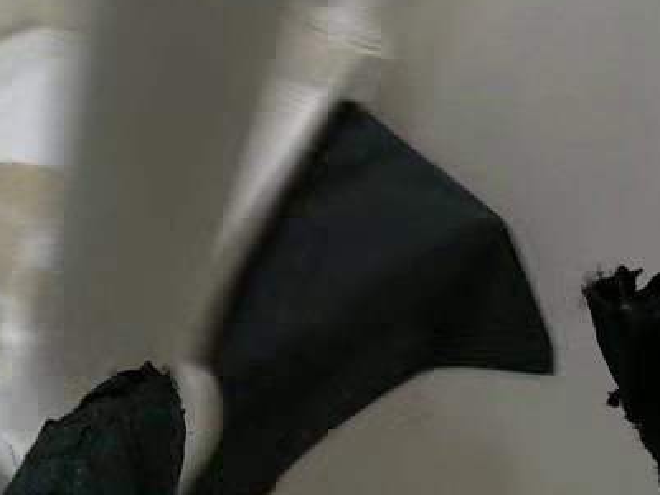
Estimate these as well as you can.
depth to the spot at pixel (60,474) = 7 centimeters
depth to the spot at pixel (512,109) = 34 centimeters
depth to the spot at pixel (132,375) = 10 centimeters
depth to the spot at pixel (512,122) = 34 centimeters
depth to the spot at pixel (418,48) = 36 centimeters
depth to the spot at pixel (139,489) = 8 centimeters
